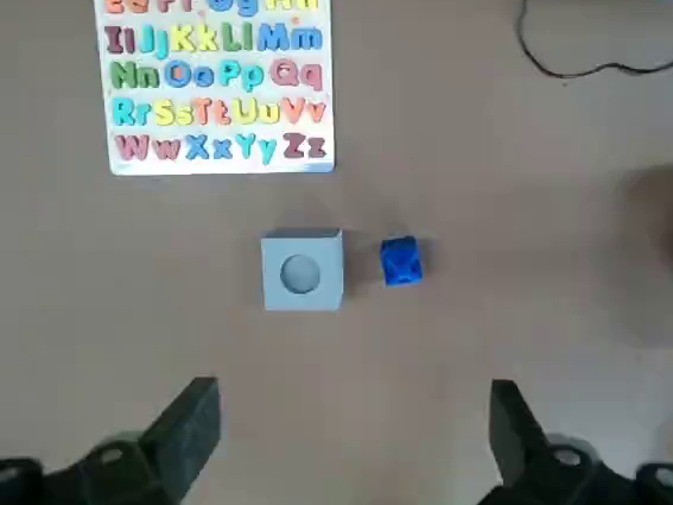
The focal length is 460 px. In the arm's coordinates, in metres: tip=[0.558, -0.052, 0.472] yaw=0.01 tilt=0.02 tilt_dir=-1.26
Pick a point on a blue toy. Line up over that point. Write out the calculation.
Blue toy: at (399, 253)
Going straight down, the gripper lands at: (379, 224)
Error right in the image ≈ 0.025 m
Error up in the image ≈ -0.028 m
Image right, in the arm's axes = (cos(yaw), sin(yaw)) = (cos(0.01), sin(0.01)) = (1.000, 0.010)
Image up, in the arm's axes = (-sin(yaw), cos(yaw)) = (-0.010, 1.000)
Move = error right × image right + error up × image up = 0.025 × (1.000, 0.010) + (-0.028) × (-0.010, 1.000) = (0.025, -0.028) m
New position = tip + move = (0.558, -0.052) + (0.025, -0.028) = (0.583, -0.080) m
Distance to move = √(0.025² + (-0.028)²) = 0.038 m
Lined up before moving (within 0.02 m)? 0.038 ≥ 0.02, so no
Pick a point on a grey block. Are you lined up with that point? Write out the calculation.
Grey block: at (302, 259)
Going straight down, the gripper lands at: (379, 224)
Error right in the image ≈ -0.094 m
Error up in the image ≈ -0.035 m
Image right, in the arm's axes = (cos(yaw), sin(yaw)) = (cos(0.01), sin(0.01)) = (1.000, 0.010)
Image up, in the arm's axes = (-sin(yaw), cos(yaw)) = (-0.010, 1.000)
Move = error right × image right + error up × image up = -0.094 × (1.000, 0.010) + (-0.035) × (-0.010, 1.000) = (-0.094, -0.036) m
New position = tip + move = (0.558, -0.052) + (-0.094, -0.036) = (0.464, -0.088) m
Distance to move = √((-0.094)² + (-0.036)²) = 0.101 m
Lined up (within 0.02 m)? 0.101 ≥ 0.02, so no
